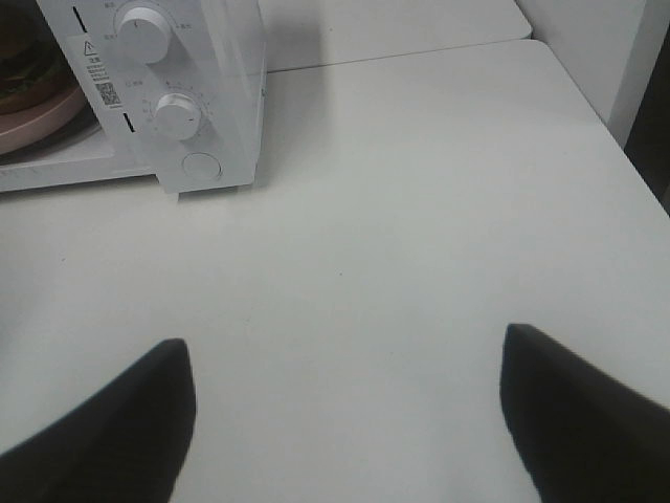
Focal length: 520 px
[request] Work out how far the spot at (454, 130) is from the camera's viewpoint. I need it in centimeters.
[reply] The camera is 55.5 centimeters from the spot at (454, 130).
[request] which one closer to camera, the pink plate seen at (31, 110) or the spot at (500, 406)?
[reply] Should be the spot at (500, 406).
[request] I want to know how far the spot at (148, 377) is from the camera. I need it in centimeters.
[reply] I'd say 9.7 centimeters.
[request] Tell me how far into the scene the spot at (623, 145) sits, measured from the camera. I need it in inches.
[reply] It's 20.6 inches away.
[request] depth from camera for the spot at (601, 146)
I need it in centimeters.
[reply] I'd say 51.8 centimeters.
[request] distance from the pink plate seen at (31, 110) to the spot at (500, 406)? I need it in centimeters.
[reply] They're about 56.9 centimeters apart.
